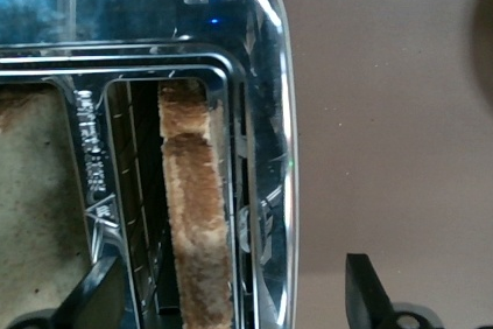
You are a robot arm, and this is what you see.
- To put the toaster dead centre, is aiming the camera a bit more to the right the correct fix?
= no
- If someone wants the gripper to touch the toaster, which way, right or left, should they move it in the camera's view?
= left
